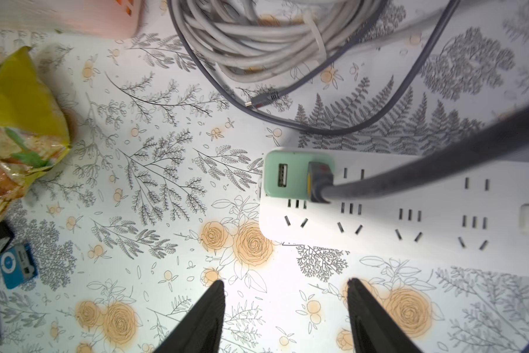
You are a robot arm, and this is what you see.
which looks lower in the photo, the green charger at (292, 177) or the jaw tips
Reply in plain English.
The jaw tips are lower in the photo.
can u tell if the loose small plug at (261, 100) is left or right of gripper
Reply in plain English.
I'm going with left.
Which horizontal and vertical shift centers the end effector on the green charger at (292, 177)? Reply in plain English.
You'd go 0.5 centimetres right and 2.1 centimetres up.
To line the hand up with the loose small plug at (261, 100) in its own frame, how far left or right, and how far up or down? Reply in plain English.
It's 2.3 centimetres left and 6.6 centimetres up in the gripper's frame.
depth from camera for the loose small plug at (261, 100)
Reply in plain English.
Close to 18.5 centimetres.
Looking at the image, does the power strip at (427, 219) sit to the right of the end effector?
Yes.
